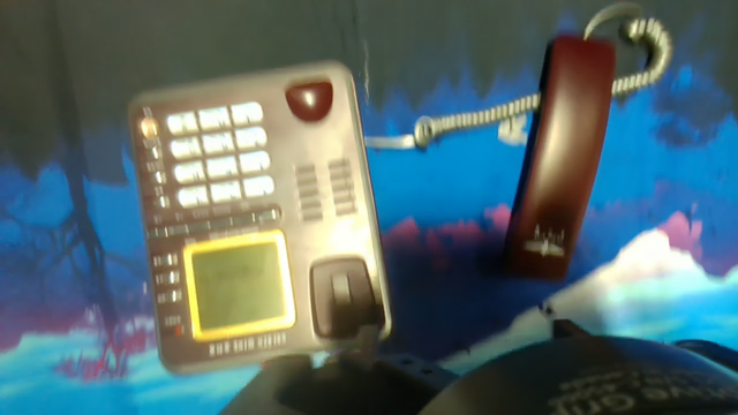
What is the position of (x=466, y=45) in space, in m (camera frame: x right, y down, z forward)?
(0.070, -0.128, 0.407)

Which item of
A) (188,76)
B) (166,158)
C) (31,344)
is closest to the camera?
(166,158)

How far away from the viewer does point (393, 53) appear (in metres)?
0.407

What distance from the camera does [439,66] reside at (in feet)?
1.340

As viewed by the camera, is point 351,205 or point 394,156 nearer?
point 351,205

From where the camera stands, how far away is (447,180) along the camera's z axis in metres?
0.418

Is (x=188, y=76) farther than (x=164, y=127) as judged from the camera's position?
Yes

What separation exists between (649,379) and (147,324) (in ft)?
1.244

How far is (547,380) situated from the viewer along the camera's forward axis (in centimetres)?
18.5

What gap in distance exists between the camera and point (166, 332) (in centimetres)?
36.9

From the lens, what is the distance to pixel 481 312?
43.3 cm

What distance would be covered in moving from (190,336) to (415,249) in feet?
0.593

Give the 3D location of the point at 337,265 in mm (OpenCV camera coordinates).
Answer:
(-28, 41, 376)

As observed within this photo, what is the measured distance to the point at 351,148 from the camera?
384 mm

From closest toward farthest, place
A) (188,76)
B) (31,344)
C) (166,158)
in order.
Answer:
(166,158)
(188,76)
(31,344)

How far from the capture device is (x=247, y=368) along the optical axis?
440mm

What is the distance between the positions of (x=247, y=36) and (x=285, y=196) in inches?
5.13

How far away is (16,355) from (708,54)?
24.07 inches

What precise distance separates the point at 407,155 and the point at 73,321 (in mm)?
304

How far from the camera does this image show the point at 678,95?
0.414 metres

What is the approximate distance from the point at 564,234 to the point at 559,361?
0.716 feet

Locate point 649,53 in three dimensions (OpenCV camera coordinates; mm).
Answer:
(213, -122, 408)
